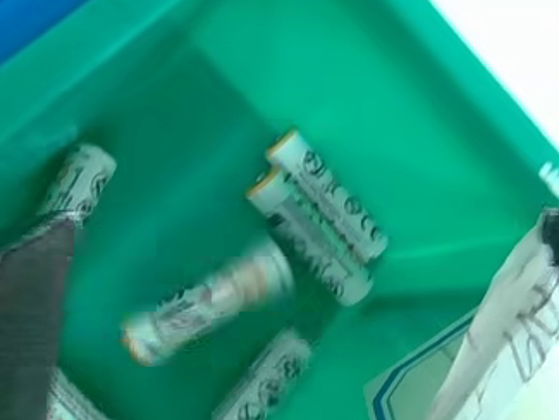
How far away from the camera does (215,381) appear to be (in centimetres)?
21.4

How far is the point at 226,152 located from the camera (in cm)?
22.5

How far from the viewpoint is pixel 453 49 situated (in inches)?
6.58

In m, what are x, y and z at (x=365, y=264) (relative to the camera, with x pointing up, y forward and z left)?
(-0.018, 0.234, -0.028)

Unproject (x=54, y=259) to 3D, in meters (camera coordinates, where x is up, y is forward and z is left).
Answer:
(-0.006, 0.087, 0.030)

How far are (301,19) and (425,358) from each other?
9.6 cm

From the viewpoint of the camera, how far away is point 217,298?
0.20 meters

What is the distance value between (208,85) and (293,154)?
0.04 m

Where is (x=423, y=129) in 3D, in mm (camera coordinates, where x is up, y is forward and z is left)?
(22, 189, -39)

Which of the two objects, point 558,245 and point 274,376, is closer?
point 558,245

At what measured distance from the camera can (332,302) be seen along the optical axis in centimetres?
23.9

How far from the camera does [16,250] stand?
7.5 cm

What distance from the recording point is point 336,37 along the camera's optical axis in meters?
0.18

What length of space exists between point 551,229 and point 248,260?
0.402 feet

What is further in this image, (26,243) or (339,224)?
(339,224)

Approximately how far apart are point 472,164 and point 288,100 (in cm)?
6.4

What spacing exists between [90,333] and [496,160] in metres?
0.12

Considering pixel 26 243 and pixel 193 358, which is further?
pixel 193 358

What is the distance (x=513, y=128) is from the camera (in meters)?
0.17

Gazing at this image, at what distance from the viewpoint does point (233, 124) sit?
0.745ft

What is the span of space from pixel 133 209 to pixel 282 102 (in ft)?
0.20
